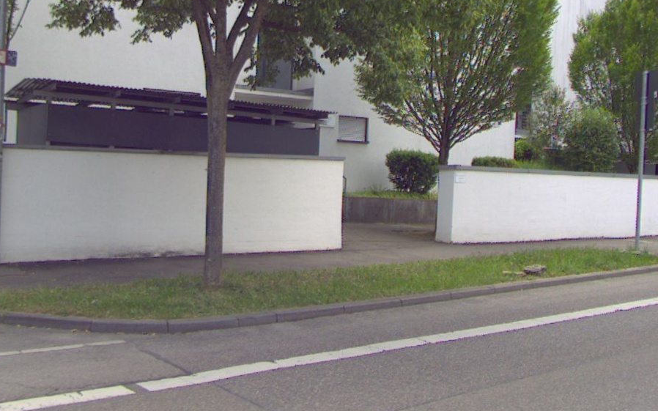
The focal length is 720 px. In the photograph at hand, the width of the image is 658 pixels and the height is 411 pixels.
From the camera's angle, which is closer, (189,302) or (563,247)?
(189,302)

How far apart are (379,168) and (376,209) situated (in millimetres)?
2571

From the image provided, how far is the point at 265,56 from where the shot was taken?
10.7 meters

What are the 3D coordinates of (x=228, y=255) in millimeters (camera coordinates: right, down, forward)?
(-1661, 776, 11682)

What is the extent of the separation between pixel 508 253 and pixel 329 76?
8.98 m

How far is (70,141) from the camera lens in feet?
34.1

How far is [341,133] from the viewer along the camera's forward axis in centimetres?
2160

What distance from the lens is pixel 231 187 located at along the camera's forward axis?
12.3 m

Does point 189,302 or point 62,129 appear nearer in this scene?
point 189,302

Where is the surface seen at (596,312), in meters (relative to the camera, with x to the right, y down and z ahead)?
(3.06, 1.19, 9.07)

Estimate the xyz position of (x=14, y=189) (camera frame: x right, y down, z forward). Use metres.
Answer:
(-4.49, -0.21, 9.77)

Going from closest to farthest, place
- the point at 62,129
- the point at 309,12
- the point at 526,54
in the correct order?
the point at 309,12 < the point at 62,129 < the point at 526,54

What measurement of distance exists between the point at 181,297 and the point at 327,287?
205cm

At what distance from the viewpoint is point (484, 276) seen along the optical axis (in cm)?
1099

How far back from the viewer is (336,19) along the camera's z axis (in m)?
9.85

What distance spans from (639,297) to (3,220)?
28.6 ft

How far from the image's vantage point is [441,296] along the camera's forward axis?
964 centimetres

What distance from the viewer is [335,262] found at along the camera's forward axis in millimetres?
11500

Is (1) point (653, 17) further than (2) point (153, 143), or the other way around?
(1) point (653, 17)

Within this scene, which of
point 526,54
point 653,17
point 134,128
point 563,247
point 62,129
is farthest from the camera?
point 653,17

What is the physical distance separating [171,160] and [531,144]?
21268 millimetres

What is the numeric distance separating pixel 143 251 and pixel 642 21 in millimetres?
20639

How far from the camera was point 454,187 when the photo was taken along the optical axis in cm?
1615
